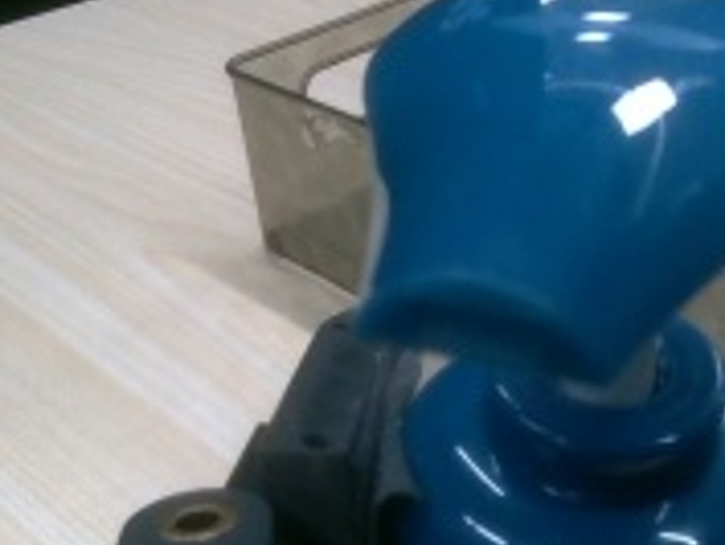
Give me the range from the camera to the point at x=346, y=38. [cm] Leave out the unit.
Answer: 36
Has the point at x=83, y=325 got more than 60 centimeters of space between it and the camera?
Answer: no
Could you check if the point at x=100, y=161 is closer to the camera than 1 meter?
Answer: yes
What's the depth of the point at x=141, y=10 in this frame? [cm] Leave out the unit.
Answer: 61
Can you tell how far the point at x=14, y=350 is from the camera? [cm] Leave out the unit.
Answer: 33
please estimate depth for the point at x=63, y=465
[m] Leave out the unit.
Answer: 0.28
